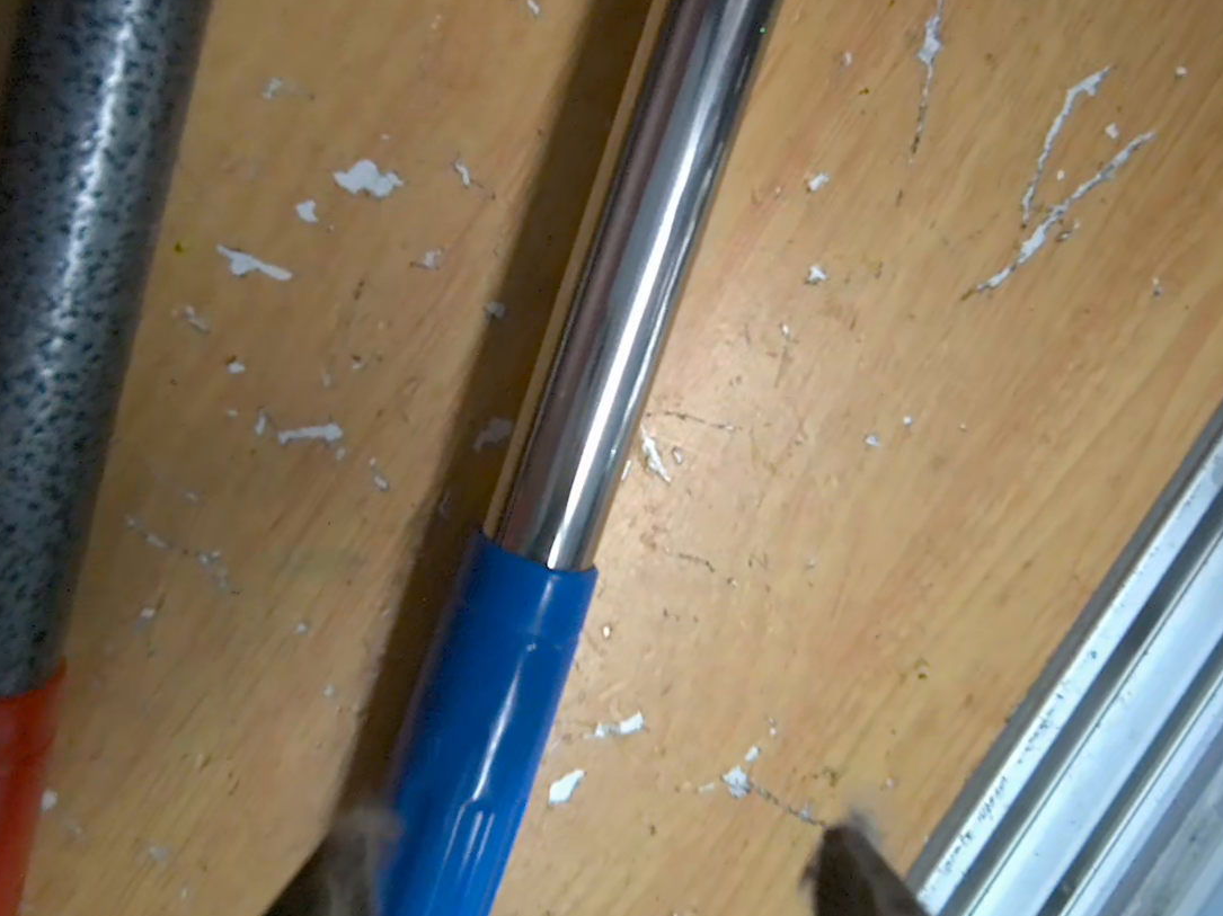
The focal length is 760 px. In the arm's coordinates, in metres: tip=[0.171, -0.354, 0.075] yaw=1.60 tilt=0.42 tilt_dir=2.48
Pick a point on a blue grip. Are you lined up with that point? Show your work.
Blue grip: at (510, 632)
Spot straight below the gripper: (500, 690)
Offset right in the picture: about 0.001 m
Offset up in the picture: about 0.010 m
Picture right, in the arm's axes = (cos(yaw), sin(yaw)) = (cos(1.60), sin(1.60)) = (-0.029, 1.000)
Picture up, in the arm's axes = (-sin(yaw), cos(yaw)) = (-1.000, -0.029)
Move = offset right * picture right + offset up * picture up = 0.001 * (-0.029, 1.000) + 0.010 * (-1.000, -0.029) = (-0.010, 0.001) m
New position = tip + move = (0.171, -0.354) + (-0.010, 0.001) = (0.161, -0.353) m
Distance to move = sqrt((-0.010)^2 + 0.001^2) = 0.010 m
Lined up (within 0.02 m)? 0.010 < 0.02, so yes
